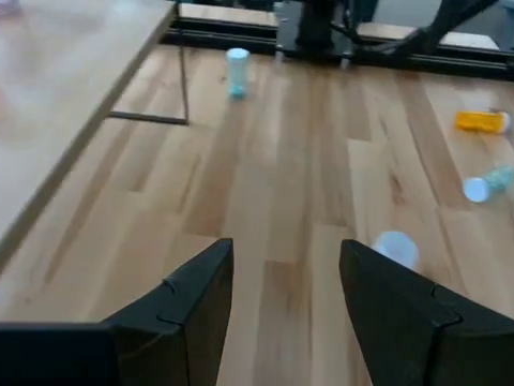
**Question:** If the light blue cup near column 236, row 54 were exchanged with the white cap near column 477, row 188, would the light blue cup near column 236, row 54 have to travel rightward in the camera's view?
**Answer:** yes

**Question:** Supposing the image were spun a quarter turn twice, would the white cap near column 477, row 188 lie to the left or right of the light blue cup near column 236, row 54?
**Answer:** left

